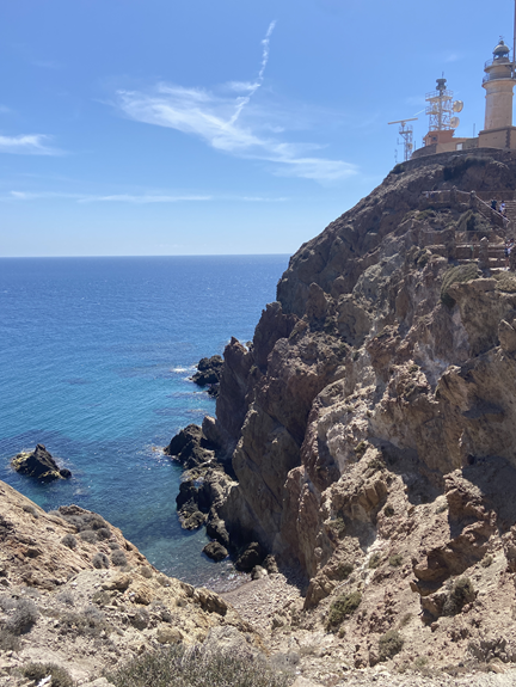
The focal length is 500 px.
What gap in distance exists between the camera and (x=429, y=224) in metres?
39.0

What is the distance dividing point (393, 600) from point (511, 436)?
699 centimetres

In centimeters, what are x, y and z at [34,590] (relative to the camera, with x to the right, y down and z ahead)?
(-585, 647, 1341)

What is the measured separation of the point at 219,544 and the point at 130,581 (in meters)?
21.7

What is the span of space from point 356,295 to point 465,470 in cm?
2309

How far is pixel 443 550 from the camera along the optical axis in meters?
16.5

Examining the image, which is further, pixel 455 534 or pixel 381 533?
pixel 381 533

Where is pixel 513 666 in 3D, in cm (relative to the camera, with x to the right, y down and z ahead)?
(542, 684, 1059)

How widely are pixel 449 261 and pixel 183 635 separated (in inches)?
831

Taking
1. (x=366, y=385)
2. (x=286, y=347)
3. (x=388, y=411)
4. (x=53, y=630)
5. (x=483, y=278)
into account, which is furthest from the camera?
(x=286, y=347)

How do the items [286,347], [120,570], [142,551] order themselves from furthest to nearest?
[286,347], [142,551], [120,570]

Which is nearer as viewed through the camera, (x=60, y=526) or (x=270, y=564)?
(x=60, y=526)

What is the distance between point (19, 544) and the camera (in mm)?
15067

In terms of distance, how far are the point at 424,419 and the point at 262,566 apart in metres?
16.3

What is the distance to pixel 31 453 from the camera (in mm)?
48335

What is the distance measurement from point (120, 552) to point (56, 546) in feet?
8.27

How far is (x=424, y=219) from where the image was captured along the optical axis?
134 feet

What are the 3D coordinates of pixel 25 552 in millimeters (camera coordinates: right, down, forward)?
(-6748, 6081, 14920)

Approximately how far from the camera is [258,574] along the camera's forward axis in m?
31.3

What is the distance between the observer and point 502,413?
17.9 metres

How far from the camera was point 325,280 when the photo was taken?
49928 millimetres

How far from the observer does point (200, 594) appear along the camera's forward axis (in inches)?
700

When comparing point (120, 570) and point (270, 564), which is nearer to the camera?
point (120, 570)
